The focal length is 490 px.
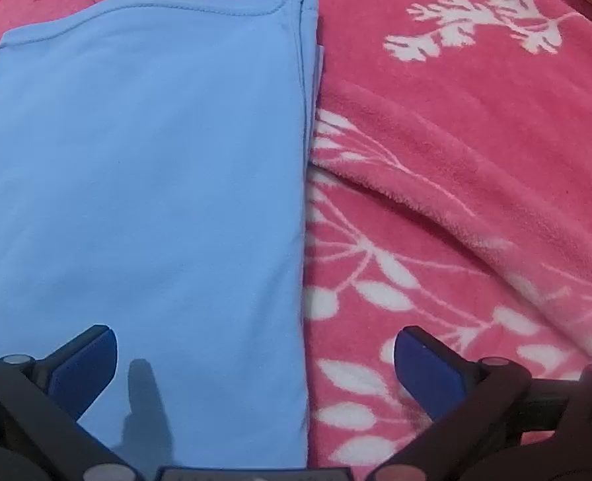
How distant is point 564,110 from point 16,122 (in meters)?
0.294

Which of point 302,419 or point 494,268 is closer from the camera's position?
point 302,419

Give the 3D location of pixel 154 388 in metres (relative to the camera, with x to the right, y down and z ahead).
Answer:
(-0.048, 0.051, 0.160)

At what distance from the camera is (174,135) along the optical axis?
0.214 metres

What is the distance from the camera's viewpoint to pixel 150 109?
227 millimetres

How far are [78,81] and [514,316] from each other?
249 mm

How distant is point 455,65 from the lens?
9.33 inches

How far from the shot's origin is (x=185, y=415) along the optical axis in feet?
0.507

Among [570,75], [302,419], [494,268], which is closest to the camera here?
[302,419]

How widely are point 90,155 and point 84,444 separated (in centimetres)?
18.3

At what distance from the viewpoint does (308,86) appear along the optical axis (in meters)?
0.216

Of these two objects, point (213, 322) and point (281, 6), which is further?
point (281, 6)

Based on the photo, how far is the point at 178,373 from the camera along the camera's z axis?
16.1cm

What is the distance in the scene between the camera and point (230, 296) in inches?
6.71

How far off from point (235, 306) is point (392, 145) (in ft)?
0.334

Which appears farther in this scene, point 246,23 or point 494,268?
point 246,23

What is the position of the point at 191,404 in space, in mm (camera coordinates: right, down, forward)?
(-34, 55, 156)

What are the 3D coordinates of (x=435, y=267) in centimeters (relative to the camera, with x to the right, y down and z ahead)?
(5.4, 1.1, 18.7)

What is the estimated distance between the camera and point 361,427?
6.28 inches

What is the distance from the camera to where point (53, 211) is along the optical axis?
203mm

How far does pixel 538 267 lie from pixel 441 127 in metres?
0.078

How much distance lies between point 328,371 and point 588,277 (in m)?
0.108

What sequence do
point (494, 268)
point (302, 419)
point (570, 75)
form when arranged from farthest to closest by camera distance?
point (570, 75) > point (494, 268) > point (302, 419)
